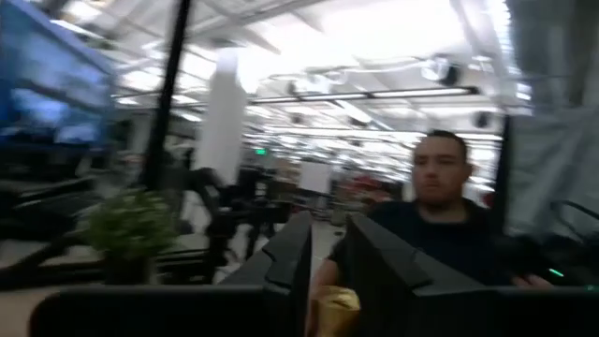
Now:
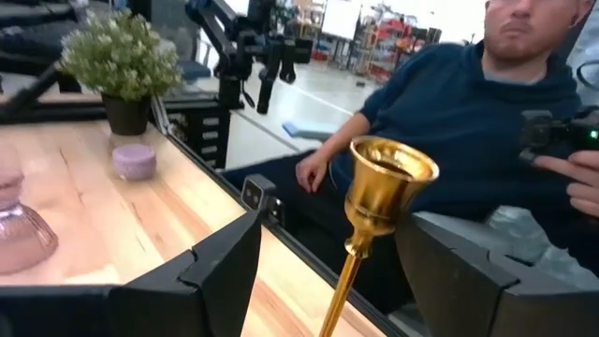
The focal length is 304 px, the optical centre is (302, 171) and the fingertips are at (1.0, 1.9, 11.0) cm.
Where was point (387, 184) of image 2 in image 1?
[339, 319]
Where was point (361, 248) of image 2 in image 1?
out of view
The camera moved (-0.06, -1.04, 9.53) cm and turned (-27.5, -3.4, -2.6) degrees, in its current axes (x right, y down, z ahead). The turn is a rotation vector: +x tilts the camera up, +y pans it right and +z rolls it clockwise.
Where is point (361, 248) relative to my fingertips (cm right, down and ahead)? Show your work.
In image 1: out of view, so can't triangulate
Depth by eye ≈ 11.2 cm
Right of the camera = (x - centre x) × depth / focal length = (361 - 302) × 11.2 / 304 = 2.2 cm
Down from the camera = (y - centre y) × depth / focal length = (248 - 171) × 11.2 / 304 = 2.8 cm
Offset = (right, down, depth) - fingertips = (2.2, 2.8, 11.2) - (1.0, 1.9, 11.0) = (1.2, 0.9, 0.2) cm
Between the fingers? yes
